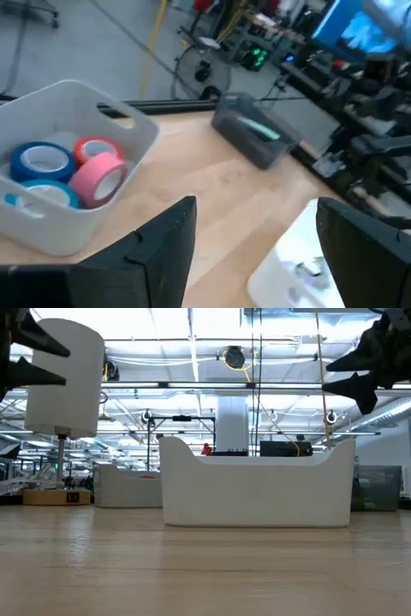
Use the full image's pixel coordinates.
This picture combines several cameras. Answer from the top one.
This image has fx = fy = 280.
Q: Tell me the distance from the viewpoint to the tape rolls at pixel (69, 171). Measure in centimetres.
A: 33.3
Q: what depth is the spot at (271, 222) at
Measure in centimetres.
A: 47.9
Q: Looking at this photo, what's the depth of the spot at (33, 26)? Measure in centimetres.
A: 256.8
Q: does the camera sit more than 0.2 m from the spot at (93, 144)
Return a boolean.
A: True
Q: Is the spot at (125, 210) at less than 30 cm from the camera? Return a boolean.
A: False
